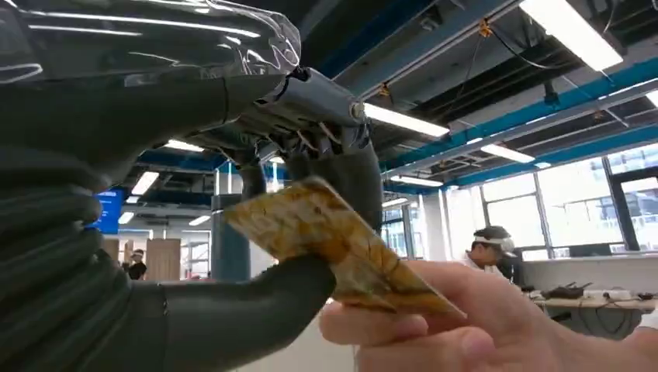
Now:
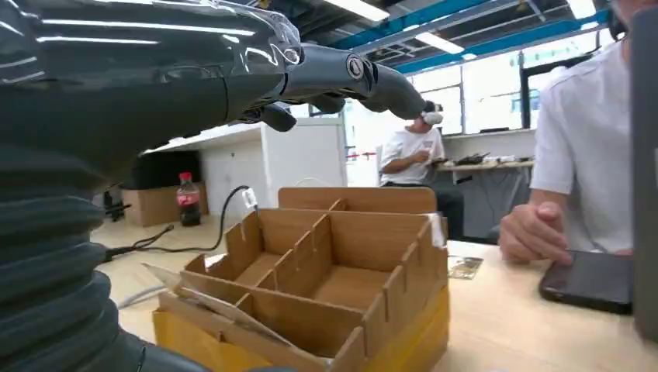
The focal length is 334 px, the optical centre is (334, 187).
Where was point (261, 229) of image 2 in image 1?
out of view
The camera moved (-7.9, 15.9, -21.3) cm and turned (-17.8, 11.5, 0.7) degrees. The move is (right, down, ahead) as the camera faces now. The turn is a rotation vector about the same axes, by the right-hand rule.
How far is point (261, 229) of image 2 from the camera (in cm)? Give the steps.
Same point in image 1: out of view, so can't triangulate
Estimated depth ≈ 36.1 cm
